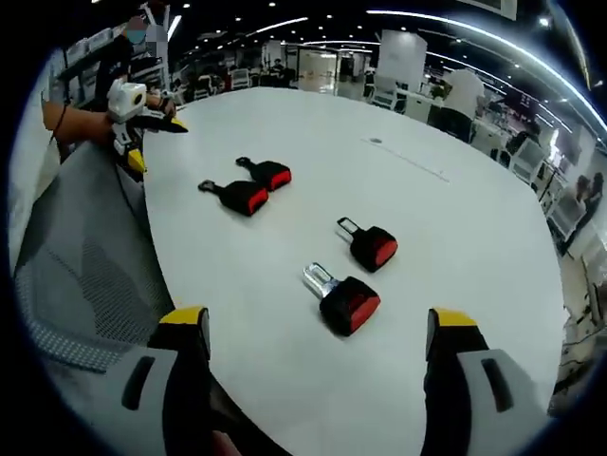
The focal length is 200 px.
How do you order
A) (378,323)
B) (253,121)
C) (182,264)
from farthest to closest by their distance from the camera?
(253,121)
(182,264)
(378,323)

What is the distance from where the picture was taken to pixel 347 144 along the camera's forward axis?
24.21 inches

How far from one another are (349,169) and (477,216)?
1.147 ft

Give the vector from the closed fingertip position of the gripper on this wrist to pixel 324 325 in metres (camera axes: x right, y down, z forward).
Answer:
(0.013, 0.047, 0.077)

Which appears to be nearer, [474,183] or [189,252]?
[189,252]

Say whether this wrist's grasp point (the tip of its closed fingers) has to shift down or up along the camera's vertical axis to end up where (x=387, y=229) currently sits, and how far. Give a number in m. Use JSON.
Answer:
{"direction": "up", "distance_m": 0.056}

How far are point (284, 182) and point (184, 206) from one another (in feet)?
0.717

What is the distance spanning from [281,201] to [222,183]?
6.39 inches

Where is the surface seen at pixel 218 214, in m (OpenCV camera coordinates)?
(-0.166, -0.022, 0.344)

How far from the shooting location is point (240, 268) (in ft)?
0.843

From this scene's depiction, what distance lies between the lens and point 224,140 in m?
0.645

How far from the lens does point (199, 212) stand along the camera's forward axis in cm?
34.8

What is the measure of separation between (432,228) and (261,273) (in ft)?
1.006

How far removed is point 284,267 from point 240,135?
610 mm

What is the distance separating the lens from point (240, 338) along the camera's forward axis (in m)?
0.185

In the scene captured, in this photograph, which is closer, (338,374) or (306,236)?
(338,374)

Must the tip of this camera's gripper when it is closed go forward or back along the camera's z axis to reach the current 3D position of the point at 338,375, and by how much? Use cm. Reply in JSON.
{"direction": "forward", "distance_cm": 3.3}

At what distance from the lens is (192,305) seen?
20.9cm

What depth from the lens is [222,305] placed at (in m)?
0.214

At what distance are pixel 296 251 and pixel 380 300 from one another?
133 mm

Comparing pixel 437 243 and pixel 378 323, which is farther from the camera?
pixel 437 243

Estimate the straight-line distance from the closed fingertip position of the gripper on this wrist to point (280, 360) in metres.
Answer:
0.093

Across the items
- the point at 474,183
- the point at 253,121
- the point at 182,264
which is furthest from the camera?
the point at 253,121

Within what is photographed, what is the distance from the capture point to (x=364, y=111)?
0.943 metres

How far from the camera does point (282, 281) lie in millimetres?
245

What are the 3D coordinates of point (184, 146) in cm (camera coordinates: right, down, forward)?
(-49.6, -31.6, 64.4)

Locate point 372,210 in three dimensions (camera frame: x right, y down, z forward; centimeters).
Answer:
(11.7, -2.9, 35.7)
